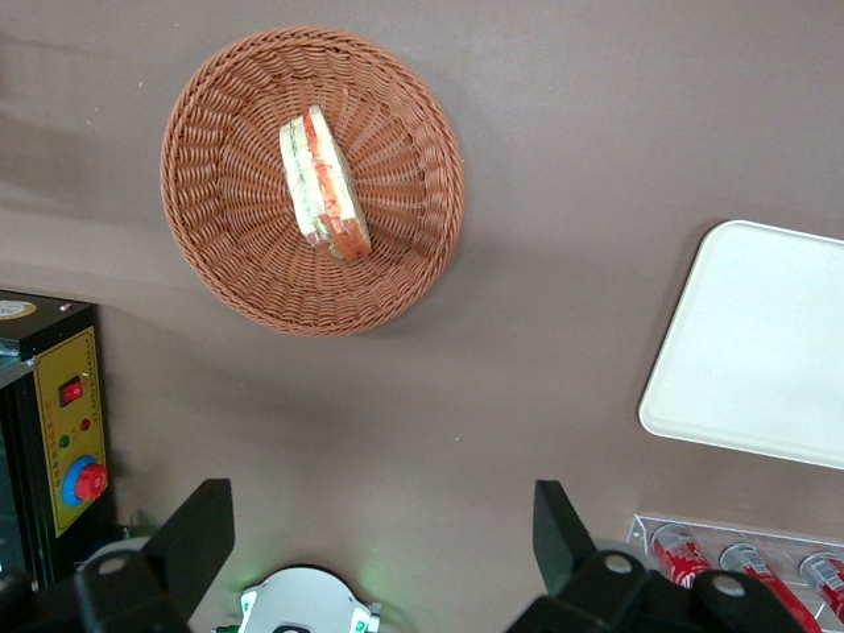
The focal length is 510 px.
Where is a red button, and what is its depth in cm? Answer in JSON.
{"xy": [86, 425], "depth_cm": 60.3}
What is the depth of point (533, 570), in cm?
71.4
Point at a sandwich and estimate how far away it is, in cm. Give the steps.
Pixel: (325, 186)
Opposite edges: (290, 197), (351, 177)
Size in the image = √((351 - 290)² + (197 - 177)²) = 64 px
Real size ≈ 5.6 cm
Depth = focal length × real size / size in the image = 510 × 5.6 / 64 = 44.6 cm
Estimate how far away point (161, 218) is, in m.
0.56
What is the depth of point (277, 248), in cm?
55.3
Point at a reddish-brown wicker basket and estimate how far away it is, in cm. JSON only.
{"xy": [239, 257], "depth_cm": 55.3}
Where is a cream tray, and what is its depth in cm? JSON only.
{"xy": [765, 356], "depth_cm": 58.7}
